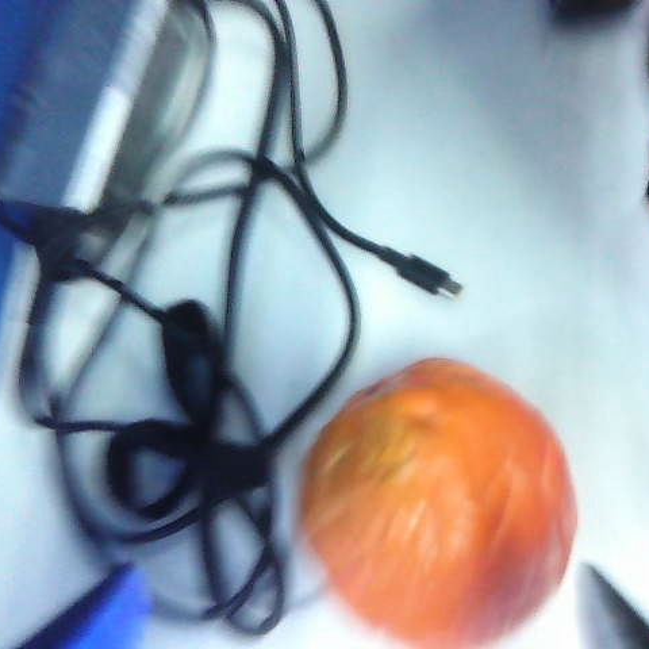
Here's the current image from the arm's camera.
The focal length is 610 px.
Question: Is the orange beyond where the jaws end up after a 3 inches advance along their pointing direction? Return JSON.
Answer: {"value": false}

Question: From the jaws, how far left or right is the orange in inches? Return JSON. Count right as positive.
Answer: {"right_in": 0.6}

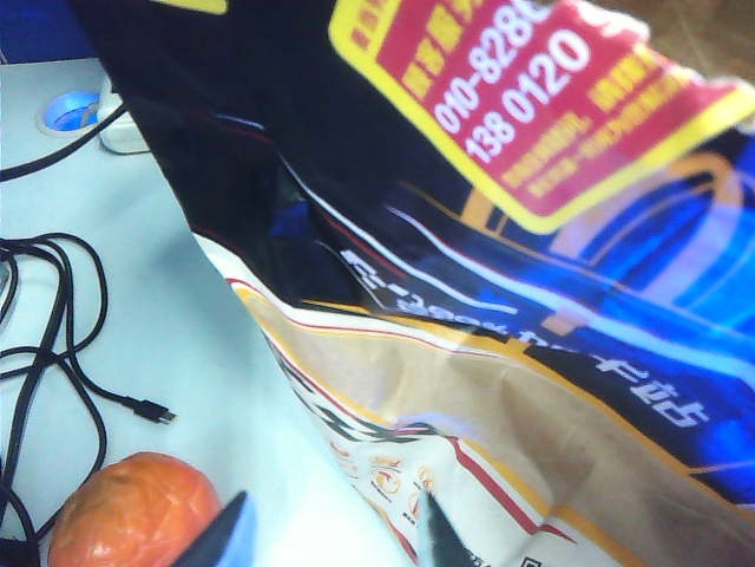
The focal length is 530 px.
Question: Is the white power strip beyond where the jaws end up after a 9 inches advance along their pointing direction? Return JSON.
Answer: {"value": true}

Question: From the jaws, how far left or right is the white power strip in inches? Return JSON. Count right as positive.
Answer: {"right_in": -8.6}

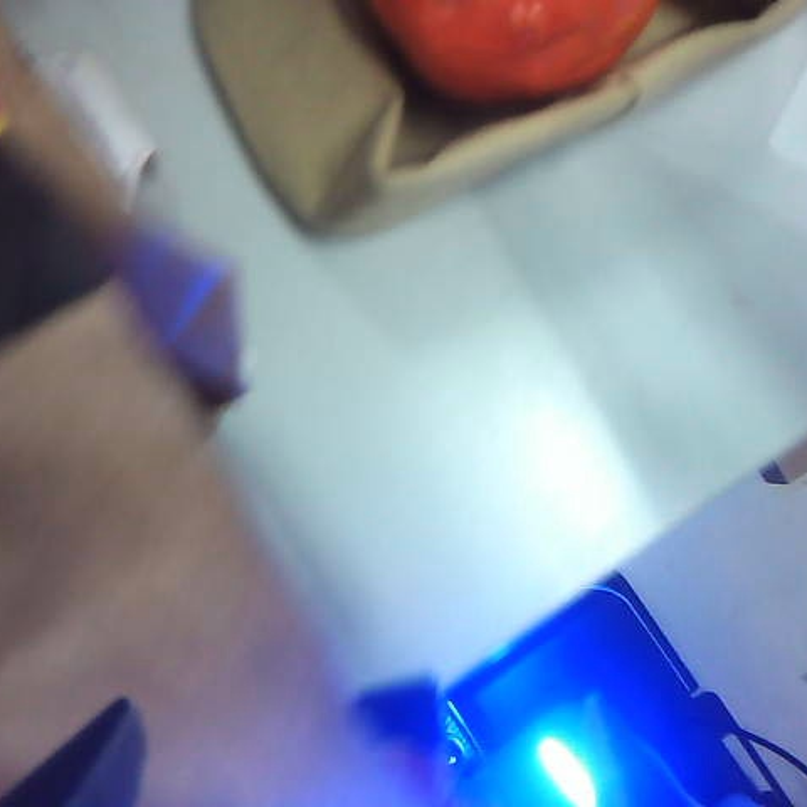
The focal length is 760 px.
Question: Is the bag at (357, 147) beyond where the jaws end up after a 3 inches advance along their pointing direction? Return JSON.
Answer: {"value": true}

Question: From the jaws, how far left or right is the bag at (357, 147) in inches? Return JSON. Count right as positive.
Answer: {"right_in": -0.5}

